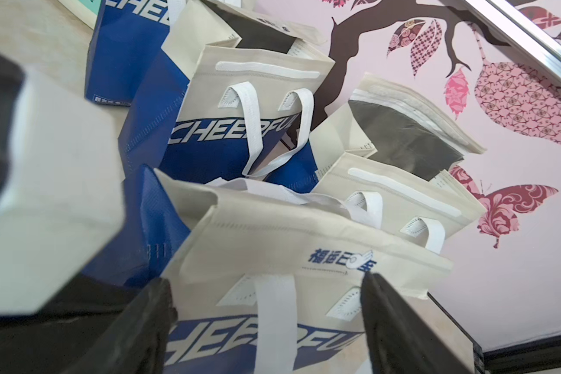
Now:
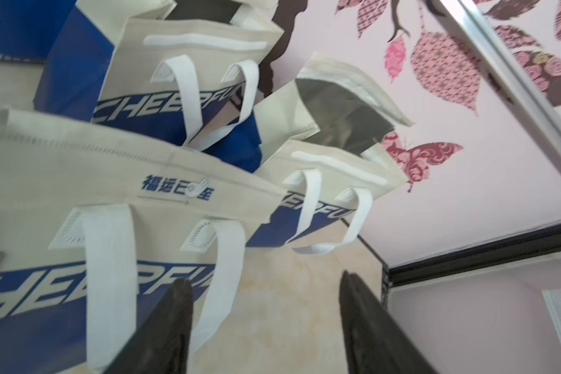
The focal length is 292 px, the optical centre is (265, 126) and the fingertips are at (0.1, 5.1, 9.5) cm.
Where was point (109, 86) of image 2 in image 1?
[184, 111]
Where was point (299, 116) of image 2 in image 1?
[354, 137]
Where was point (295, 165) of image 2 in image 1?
[353, 185]
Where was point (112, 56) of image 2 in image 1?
[188, 87]
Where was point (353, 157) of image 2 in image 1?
[417, 180]
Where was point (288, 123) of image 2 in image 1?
[343, 144]
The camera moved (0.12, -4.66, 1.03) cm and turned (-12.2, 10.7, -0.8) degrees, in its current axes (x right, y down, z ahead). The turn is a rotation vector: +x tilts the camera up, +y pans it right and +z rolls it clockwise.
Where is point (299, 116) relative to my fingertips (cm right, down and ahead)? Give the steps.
Match in image 1: (354, 137)
Lens distortion: small
Corrected for the turn = (354, 137) rotated by (12.2, -10.7, 0.8) degrees = (298, 76)
Shift in y = 76 - 116 = -40 px
Pixels from centre = 76 - 126 = -50 px
Depth = (focal length * move down - pixels from centre * move ahead) / shift = (292 * (-4.66) - (-50) * 1.03) / (-40) = (-1360.72 - (-51.5)) / (-40) = -1309.22 / (-40) = 32.7 cm
Right of the camera ≈ 3.7 cm
Down from the camera ≈ -1.0 cm
Offset = (right, down, depth) - fingertips = (3.7, -1.0, 32.7) - (0.1, 5.1, 9.5) = (3.6, -6.1, 23.2) cm
Between the fingers? no
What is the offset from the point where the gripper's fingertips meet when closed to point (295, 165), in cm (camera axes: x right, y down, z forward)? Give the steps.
Match in image 1: (353, 185)
Lens distortion: small
Corrected for the turn = (353, 185) rotated by (12.2, -10.7, 0.8) degrees = (294, 122)
Shift in y = 122 - 165 = -43 px
Pixels from centre = 122 - 126 = -4 px
Depth = (focal length * move down - pixels from centre * move ahead) / shift = (292 * (-4.66) - (-4) * 1.03) / (-43) = (-1360.72 - (-4.12)) / (-43) = -1356.6 / (-43) = 31.5 cm
Right of the camera ≈ 3.2 cm
Down from the camera ≈ 3.9 cm
Offset = (right, down, depth) - fingertips = (3.2, 3.9, 31.5) - (0.1, 5.1, 9.5) = (3.1, -1.2, 22.0) cm
Between the fingers? no
